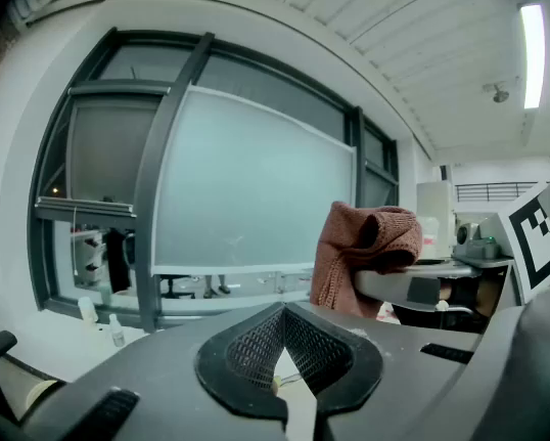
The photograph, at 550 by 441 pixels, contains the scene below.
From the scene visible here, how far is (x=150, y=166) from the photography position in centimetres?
68.1

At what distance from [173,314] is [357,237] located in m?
1.232

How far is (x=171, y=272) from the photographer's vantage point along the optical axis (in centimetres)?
81.3

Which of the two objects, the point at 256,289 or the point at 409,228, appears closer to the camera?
the point at 409,228

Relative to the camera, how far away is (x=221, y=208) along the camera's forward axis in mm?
963

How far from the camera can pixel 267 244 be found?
1103 mm

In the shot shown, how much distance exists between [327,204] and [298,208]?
331 millimetres

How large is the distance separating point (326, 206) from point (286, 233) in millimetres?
476

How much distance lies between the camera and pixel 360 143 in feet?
4.740

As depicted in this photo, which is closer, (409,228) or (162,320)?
(409,228)

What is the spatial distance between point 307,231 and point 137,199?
1181 millimetres

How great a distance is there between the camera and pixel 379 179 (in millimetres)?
1678

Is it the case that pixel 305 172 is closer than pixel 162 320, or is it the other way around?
pixel 162 320

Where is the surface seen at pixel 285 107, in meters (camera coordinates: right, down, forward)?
(0.090, -1.013, 1.218)

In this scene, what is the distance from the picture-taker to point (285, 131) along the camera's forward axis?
1163 millimetres

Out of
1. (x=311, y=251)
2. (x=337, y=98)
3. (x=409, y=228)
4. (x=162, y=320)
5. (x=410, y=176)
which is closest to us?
(x=409, y=228)

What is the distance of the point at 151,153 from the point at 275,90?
1165 mm

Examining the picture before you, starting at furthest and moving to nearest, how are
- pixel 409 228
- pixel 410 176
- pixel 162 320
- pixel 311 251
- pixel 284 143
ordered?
pixel 410 176 > pixel 311 251 > pixel 284 143 > pixel 162 320 > pixel 409 228

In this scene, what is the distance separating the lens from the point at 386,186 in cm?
176.3

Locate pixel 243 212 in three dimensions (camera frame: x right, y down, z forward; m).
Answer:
(-0.210, -0.056, 1.027)

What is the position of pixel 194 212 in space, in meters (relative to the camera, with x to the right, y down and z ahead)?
(-0.493, -0.053, 0.892)

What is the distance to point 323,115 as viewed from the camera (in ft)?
4.670

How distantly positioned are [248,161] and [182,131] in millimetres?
485
